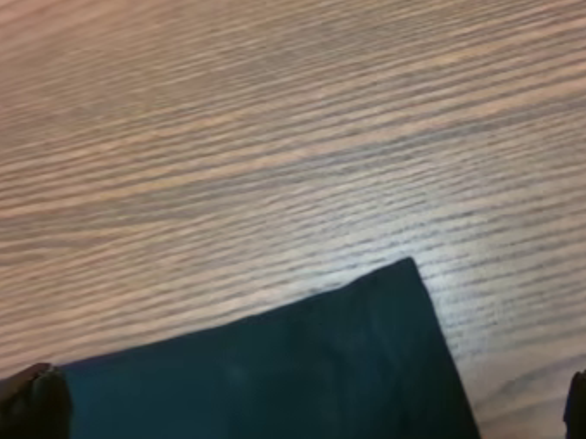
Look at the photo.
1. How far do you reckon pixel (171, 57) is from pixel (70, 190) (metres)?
About 0.070 m.
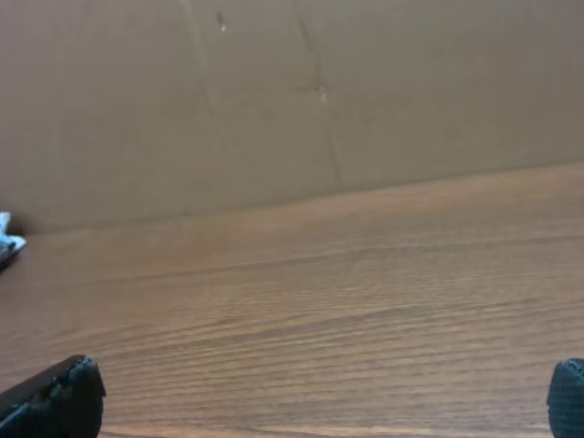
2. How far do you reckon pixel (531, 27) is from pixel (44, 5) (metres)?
About 0.603 m.
